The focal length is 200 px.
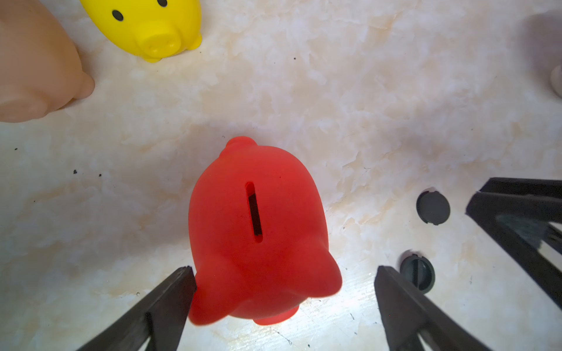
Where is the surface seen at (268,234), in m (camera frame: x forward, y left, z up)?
(0.104, 0.008, -0.033)

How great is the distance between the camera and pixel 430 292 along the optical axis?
0.210m

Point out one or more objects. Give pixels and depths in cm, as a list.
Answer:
- worktop (395, 91): 24.8 cm
- red piggy bank (258, 230): 11.1 cm

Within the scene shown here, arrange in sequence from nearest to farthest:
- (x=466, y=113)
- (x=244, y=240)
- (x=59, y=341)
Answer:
(x=244, y=240) < (x=59, y=341) < (x=466, y=113)

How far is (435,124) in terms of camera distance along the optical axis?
24.4cm

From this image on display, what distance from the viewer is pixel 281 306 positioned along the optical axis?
0.099 meters

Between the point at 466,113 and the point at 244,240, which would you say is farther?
the point at 466,113

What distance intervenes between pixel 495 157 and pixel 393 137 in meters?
0.132

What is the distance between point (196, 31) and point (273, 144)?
0.137m

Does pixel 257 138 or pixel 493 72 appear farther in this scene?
pixel 493 72

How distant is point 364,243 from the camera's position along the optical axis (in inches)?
8.41

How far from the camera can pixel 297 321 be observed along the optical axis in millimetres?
196

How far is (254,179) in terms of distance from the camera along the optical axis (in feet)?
0.382

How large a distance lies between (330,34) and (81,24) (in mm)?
303

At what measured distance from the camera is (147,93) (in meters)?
0.225

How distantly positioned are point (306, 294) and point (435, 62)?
31.6 cm

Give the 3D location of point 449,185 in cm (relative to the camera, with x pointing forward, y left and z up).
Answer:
(23.1, -19.7, -1.9)

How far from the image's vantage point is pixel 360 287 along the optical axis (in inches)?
8.09
